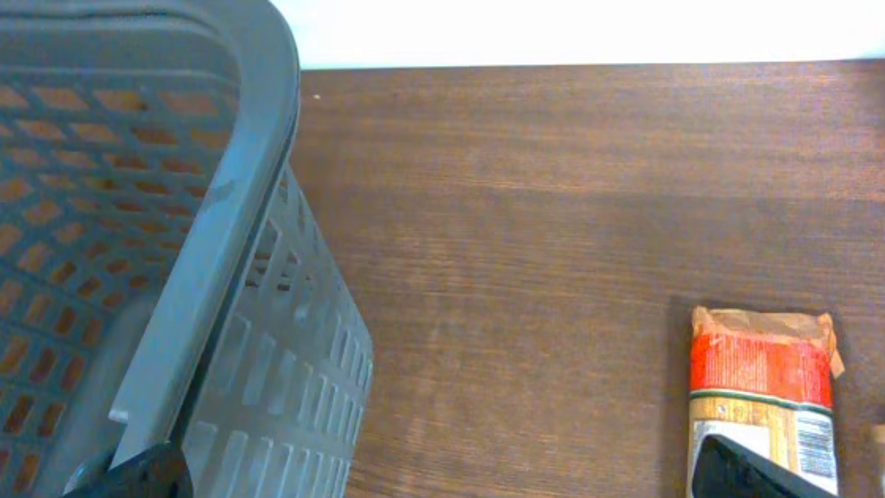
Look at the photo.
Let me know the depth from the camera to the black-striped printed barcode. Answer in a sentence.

The camera is 31.6 cm from the black-striped printed barcode.

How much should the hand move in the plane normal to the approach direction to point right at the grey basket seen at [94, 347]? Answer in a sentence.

The sideways and vertical offset from the gripper's axis to the grey basket seen at [94, 347] is 29.1 cm left and 15.8 cm down.

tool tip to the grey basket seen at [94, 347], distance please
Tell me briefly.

About 43.5 cm.

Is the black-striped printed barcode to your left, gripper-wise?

No.

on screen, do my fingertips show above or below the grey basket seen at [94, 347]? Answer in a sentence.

In the photo, the fingertips are below the grey basket seen at [94, 347].

